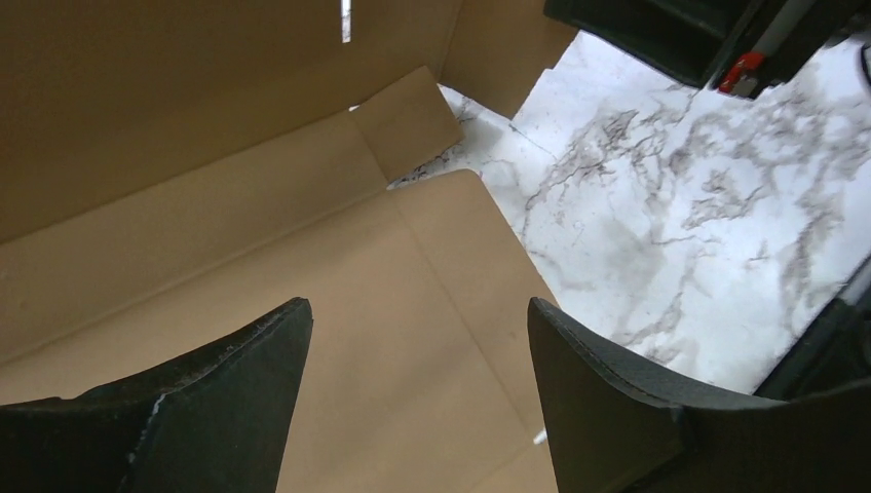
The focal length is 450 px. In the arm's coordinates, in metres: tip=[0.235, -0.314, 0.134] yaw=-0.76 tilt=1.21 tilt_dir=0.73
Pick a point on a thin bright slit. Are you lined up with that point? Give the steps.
Thin bright slit: pixel (346, 28)
Going straight down, the gripper lands at: (386, 349)
Offset right in the image: about -0.032 m
Offset up in the image: about 0.149 m
Image right, in the arm's axes = (cos(yaw), sin(yaw)) = (cos(-0.76), sin(-0.76)) = (0.725, -0.689)
Image up, in the arm's axes = (-sin(yaw), cos(yaw)) = (0.689, 0.725)
Move = offset right * image right + offset up * image up = -0.032 * (0.725, -0.689) + 0.149 * (0.689, 0.725) = (0.079, 0.130) m
Target = tip + move = (0.235, -0.314) + (0.079, 0.130) = (0.314, -0.184) m
Distance to move = sqrt(0.079^2 + 0.130^2) = 0.152 m
Lined up (within 0.02 m)? 0.152 >= 0.02, so no
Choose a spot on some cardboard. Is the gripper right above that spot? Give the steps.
Cardboard: pixel (186, 218)
Going straight down, the gripper lands at: (386, 349)
Offset right in the image: about -0.118 m
Offset up in the image: about 0.072 m
Image right, in the arm's axes = (cos(yaw), sin(yaw)) = (cos(-0.76), sin(-0.76)) = (0.725, -0.689)
Image up, in the arm's axes = (-sin(yaw), cos(yaw)) = (0.689, 0.725)
Move = offset right * image right + offset up * image up = -0.118 * (0.725, -0.689) + 0.072 * (0.689, 0.725) = (-0.036, 0.134) m
Target = tip + move = (0.235, -0.314) + (-0.036, 0.134) = (0.199, -0.180) m
Distance to move = sqrt((-0.036)^2 + 0.134^2) = 0.139 m
Lined up (within 0.02 m)? 0.139 >= 0.02, so no
